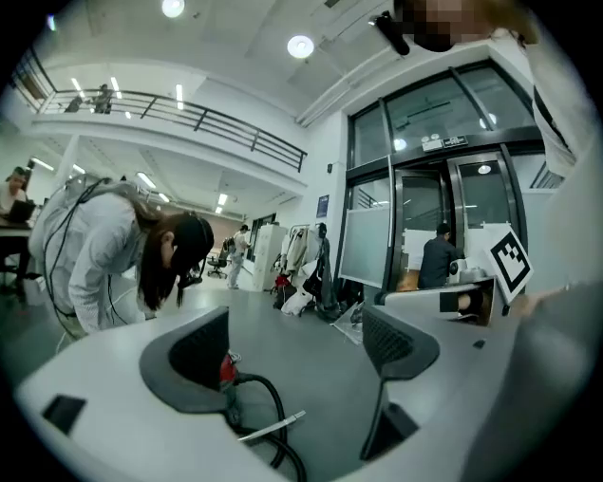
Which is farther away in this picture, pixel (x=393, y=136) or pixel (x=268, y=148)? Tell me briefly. That's pixel (x=268, y=148).
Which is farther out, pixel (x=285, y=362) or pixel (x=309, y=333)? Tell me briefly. Pixel (x=309, y=333) is deeper.
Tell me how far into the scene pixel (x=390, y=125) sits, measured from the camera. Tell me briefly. Roughly 2.04 meters.
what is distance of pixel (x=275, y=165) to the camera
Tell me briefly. About 2.88 meters from the camera.
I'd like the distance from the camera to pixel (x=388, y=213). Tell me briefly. Roughly 2.03 meters.
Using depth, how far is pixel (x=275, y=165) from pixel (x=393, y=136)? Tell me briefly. About 2.44 meters apart.
